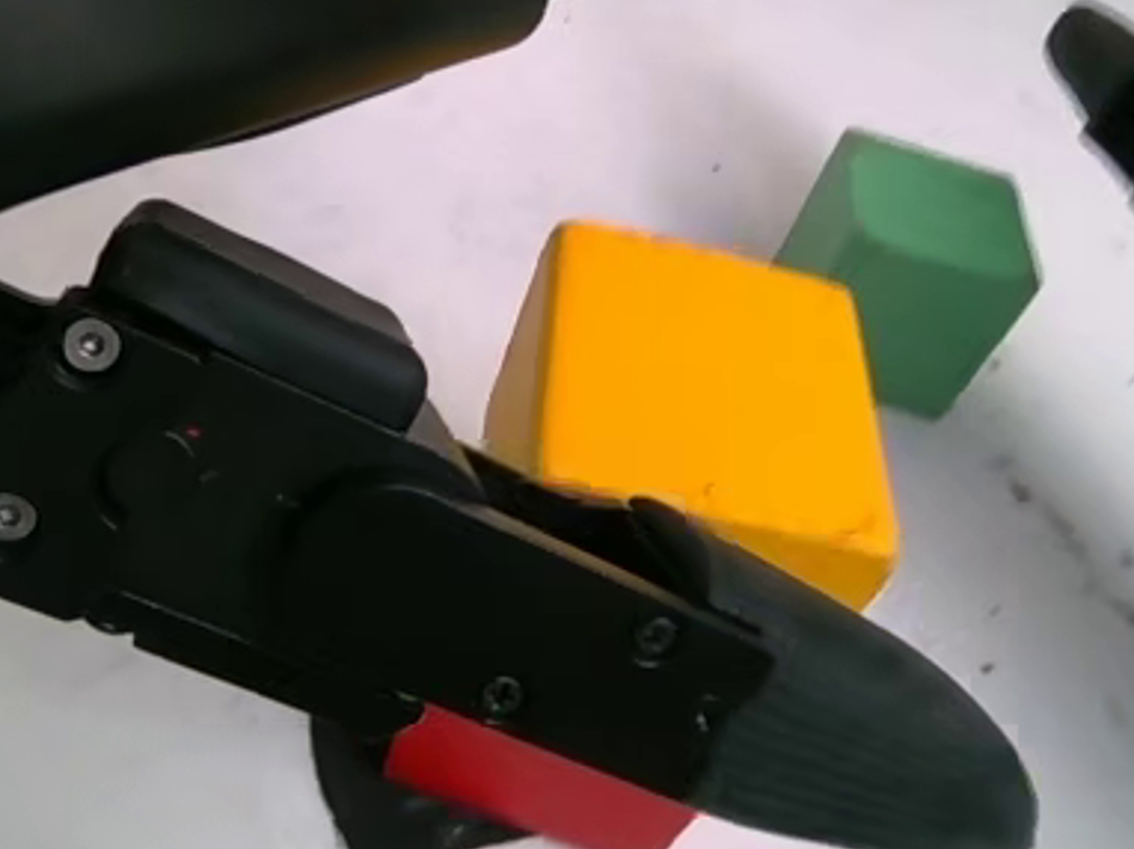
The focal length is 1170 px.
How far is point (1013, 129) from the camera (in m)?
0.42
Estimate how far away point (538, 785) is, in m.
0.19
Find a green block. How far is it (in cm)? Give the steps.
Location: (921, 259)
Endpoints: (807, 199), (1008, 332)
Apparent size = √((1008 - 807)² + (332 - 199)²) = 241 px
True size ≈ 5.9 cm
Distance from the camera = focal length · true size / apparent size = 1170 · 5.9 / 241 = 28.6 cm
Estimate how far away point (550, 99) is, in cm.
36.0
